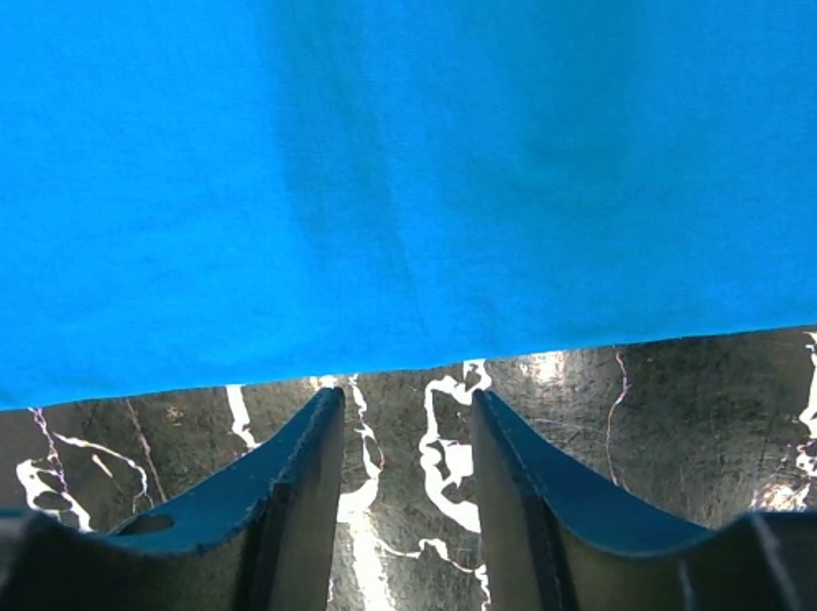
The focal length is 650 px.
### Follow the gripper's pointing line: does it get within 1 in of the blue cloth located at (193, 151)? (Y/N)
N

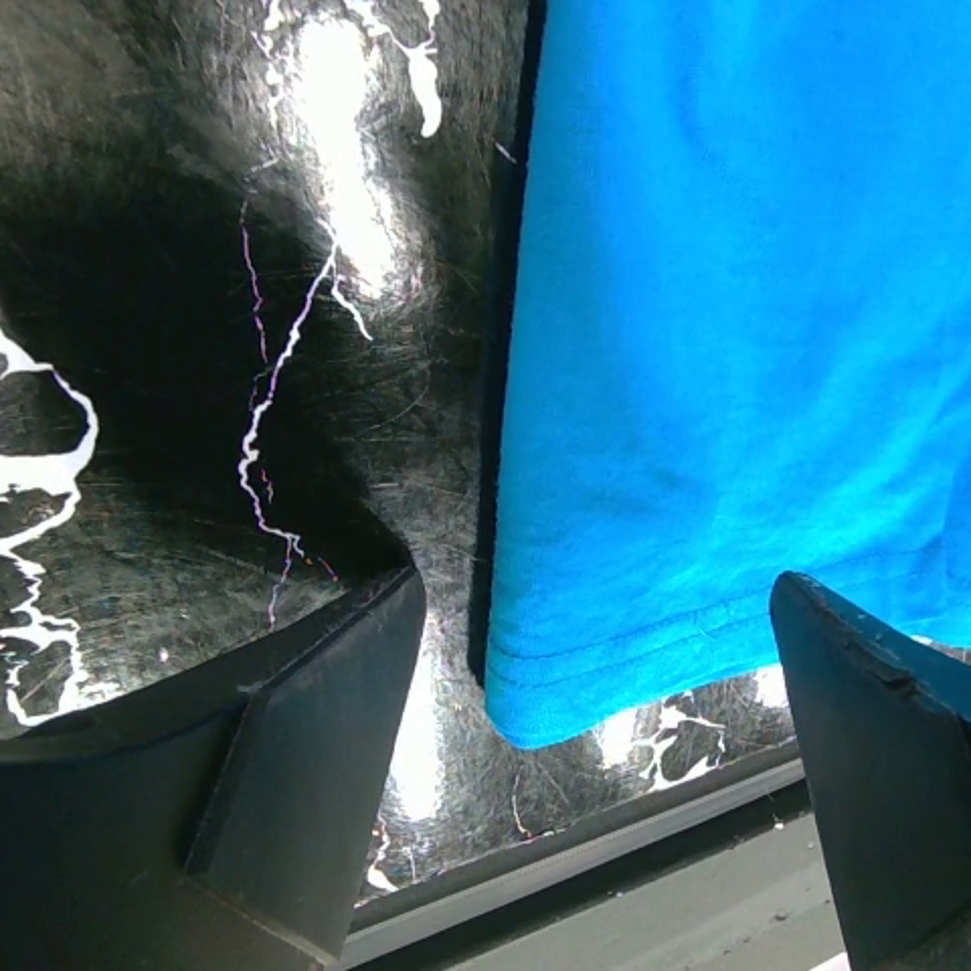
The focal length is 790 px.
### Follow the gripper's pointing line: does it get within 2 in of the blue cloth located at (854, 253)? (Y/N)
N

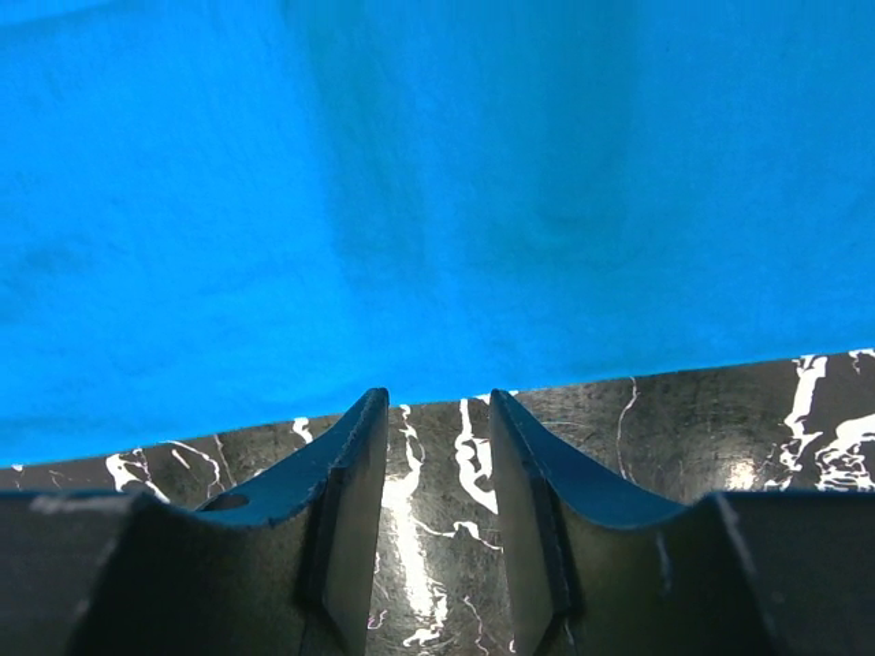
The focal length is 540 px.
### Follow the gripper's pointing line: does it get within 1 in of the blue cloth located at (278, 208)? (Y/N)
N

